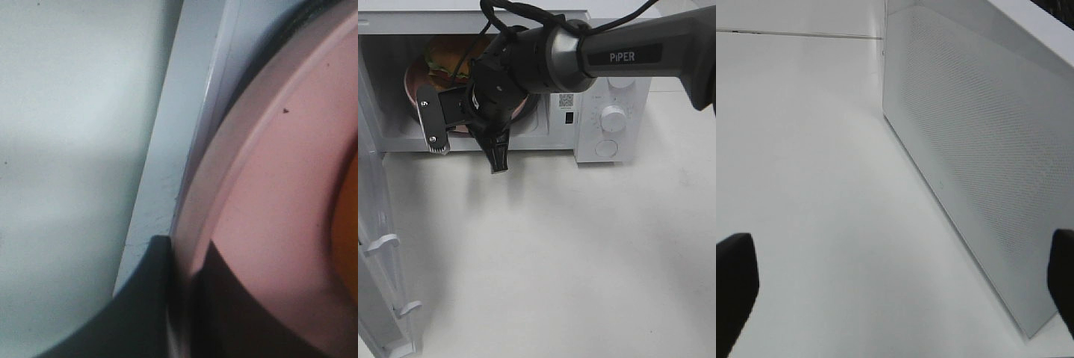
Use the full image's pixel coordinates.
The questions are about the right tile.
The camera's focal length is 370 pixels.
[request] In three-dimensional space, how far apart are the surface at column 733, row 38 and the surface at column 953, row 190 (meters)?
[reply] about 0.495 meters
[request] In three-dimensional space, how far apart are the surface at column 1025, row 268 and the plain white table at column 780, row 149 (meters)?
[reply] about 0.333 meters
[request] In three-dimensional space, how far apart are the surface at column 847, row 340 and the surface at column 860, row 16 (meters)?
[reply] about 0.600 meters
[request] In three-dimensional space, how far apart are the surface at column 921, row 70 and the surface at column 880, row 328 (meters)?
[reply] about 0.259 meters
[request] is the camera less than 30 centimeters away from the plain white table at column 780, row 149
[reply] no
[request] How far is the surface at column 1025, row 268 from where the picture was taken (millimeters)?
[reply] about 317 millimeters
